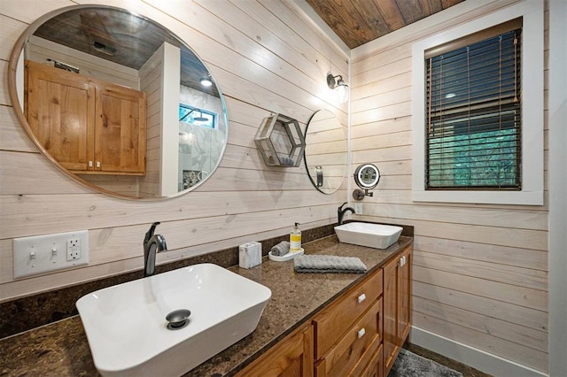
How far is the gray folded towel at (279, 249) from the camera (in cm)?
135.7
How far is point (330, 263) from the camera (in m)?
1.171
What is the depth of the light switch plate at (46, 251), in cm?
74.9
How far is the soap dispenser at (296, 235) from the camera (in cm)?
142.5
